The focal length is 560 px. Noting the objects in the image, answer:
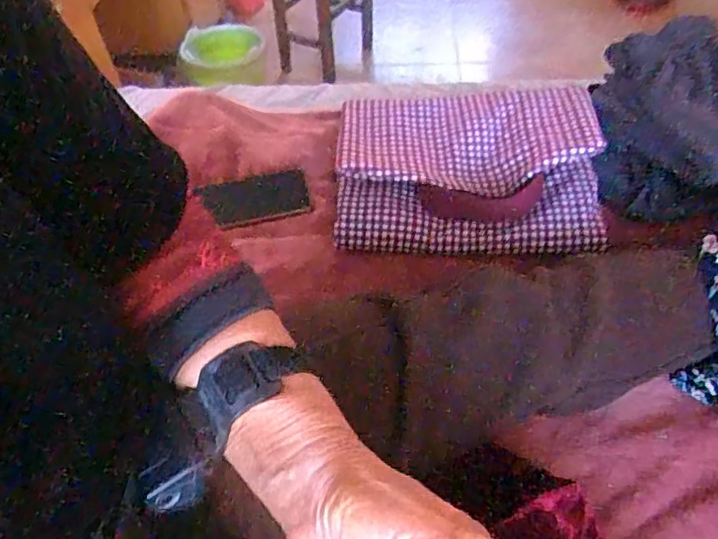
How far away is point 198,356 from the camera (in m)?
0.299

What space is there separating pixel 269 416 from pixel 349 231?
1.397 ft

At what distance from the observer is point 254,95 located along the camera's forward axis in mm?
946

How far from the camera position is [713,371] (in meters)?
0.534

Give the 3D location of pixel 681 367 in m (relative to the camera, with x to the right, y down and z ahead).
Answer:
(0.311, 0.094, 0.538)

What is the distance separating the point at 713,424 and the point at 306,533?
44.0cm

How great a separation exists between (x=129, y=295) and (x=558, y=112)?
1.883 ft

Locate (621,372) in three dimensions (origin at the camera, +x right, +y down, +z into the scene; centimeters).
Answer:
(25.3, 10.0, 53.8)

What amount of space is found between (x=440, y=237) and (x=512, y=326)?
0.474 feet

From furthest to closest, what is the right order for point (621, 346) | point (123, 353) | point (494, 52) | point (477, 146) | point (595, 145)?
point (494, 52) > point (477, 146) > point (595, 145) > point (621, 346) > point (123, 353)

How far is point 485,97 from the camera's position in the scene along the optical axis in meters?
0.757

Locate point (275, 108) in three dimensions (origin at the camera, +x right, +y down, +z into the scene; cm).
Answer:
(-13.6, -26.2, 90.8)

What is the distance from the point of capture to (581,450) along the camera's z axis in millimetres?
514

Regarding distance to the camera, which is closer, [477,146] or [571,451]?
[571,451]

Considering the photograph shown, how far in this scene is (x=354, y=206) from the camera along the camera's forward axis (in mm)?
686

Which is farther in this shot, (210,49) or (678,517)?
(210,49)

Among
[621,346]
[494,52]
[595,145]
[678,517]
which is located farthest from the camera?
[494,52]

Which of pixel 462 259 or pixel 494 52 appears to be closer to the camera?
pixel 462 259

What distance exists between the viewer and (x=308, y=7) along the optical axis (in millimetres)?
2022

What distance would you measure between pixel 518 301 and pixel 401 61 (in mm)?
1864

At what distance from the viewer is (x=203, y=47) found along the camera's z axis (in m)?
1.810

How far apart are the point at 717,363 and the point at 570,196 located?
23.5 centimetres

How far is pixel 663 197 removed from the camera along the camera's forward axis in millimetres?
649
